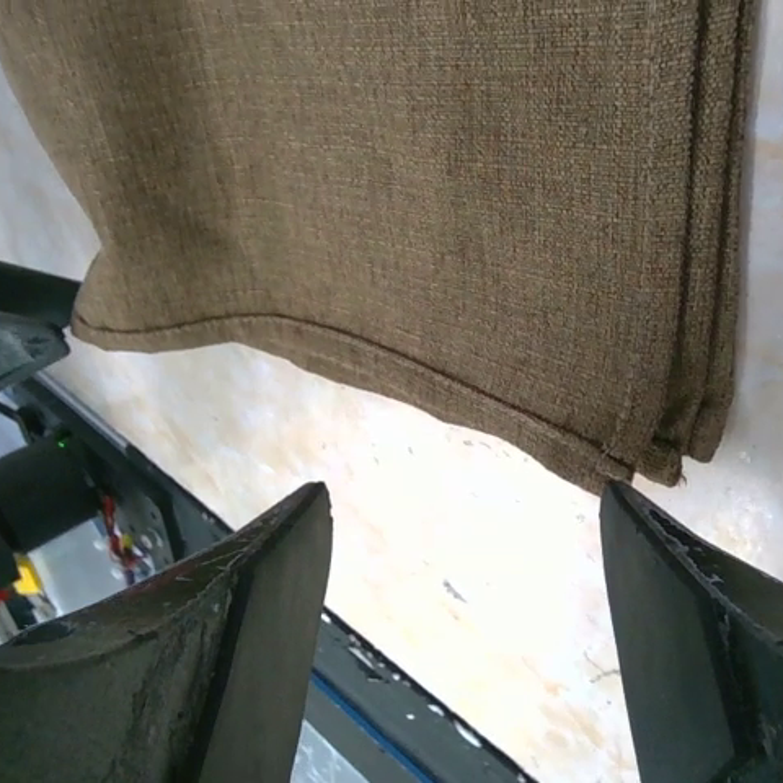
1. How far sideways must you move the gripper to be aligned with the cloth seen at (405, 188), in millimeters?
16 mm to the left
2. how far do I still have to push forward to be even with the cloth
In millimeters, please.
about 76 mm
